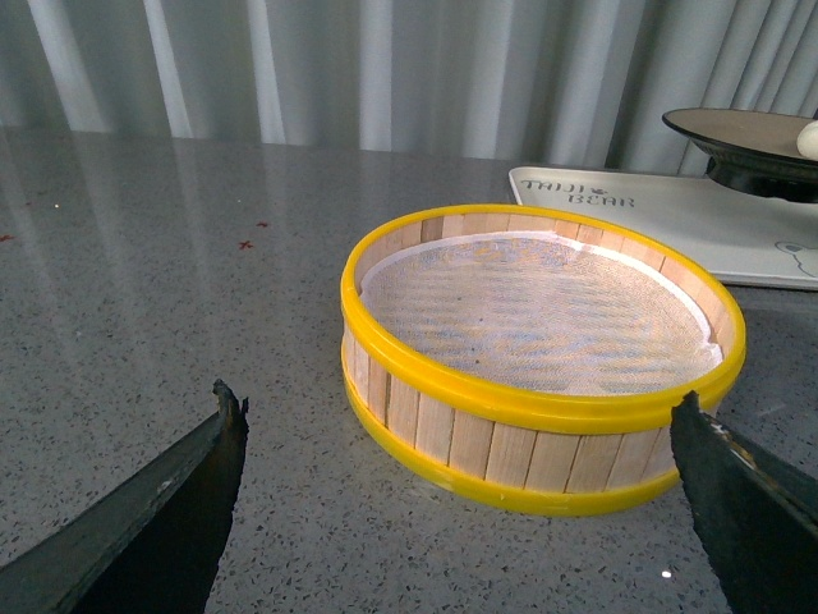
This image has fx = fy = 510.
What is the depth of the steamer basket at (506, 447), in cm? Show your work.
Actual span ≈ 17.6 cm
Edges: (342, 312), (715, 405)
Apparent span = √((715 - 342)² + (405 - 312)²) = 384 px
Distance from the camera = focal length × actual span / apparent span = 510 × 17.6 / 384 = 23.4 cm
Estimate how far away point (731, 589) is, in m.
0.084
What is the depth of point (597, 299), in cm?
34.5
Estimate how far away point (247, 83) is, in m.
0.720
